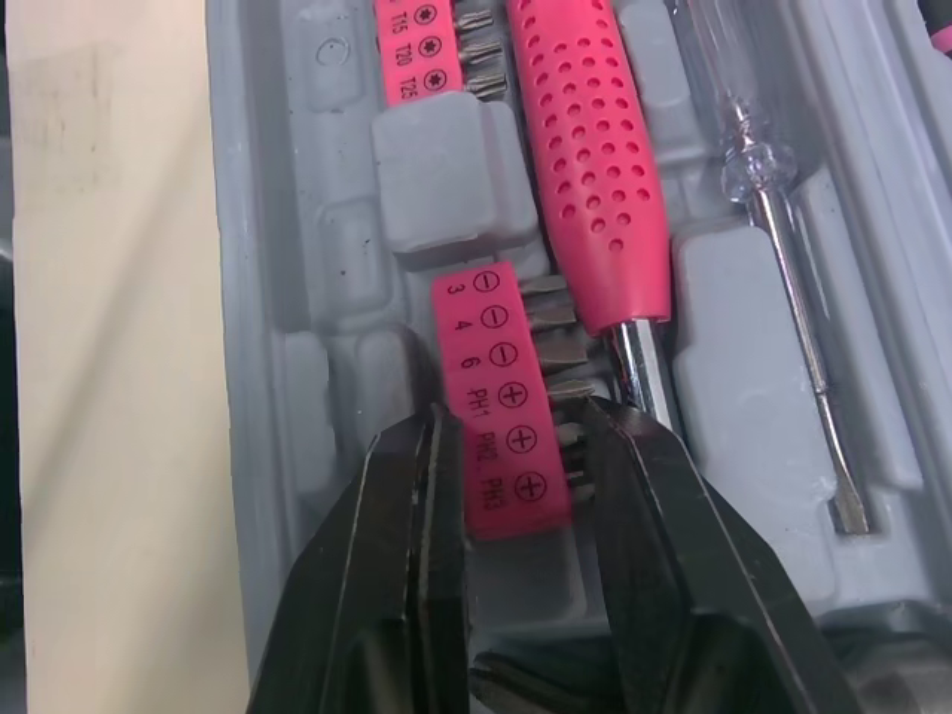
**How broad is the pink bit strip? (in m) Tell me briefly.**
About 0.017m across.

**Please estimate the real-world length of the pink bit strip, taking its longest visible dimension. (in m) Tell me briefly.**
0.047m or so.

**How far back from the lens is the pink screwdriver? (in m) Tell me briefly.**
The pink screwdriver sits about 0.105m away.

**Find the distance between the pink screwdriver and the pink bit strip. (in m) Tell me briefly.**
That's roughly 0.037m.

